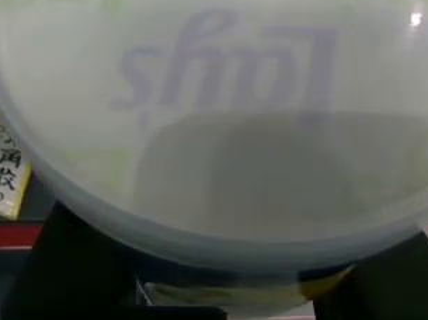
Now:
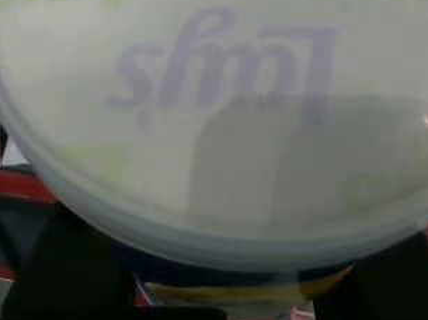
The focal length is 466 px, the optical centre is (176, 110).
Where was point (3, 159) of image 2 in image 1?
out of view
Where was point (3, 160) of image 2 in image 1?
out of view
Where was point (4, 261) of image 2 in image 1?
out of view
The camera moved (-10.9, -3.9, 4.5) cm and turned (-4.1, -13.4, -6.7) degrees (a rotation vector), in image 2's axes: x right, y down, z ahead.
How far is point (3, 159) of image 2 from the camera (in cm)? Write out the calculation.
Same point in image 1: out of view, so can't triangulate
Estimated depth ≈ 71.7 cm
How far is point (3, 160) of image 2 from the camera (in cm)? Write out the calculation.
Same point in image 1: out of view, so can't triangulate
Estimated depth ≈ 71.6 cm
